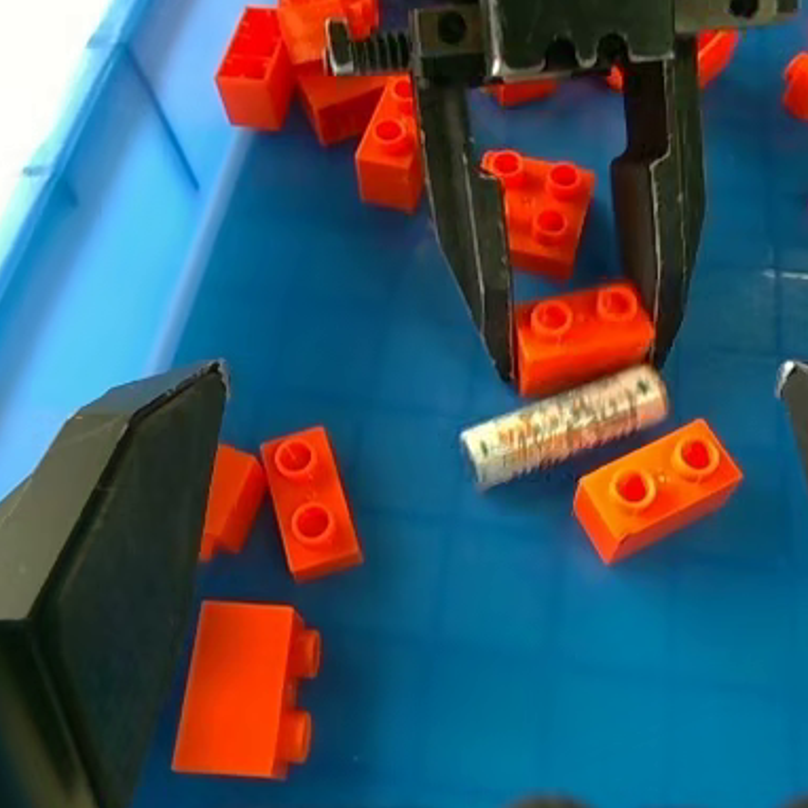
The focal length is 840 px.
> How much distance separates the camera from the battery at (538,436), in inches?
Maybe 7.2 in.
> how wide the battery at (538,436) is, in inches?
It measures about 0.5 in.
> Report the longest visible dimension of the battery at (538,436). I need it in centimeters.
I'd put the battery at (538,436) at 4.7 cm.
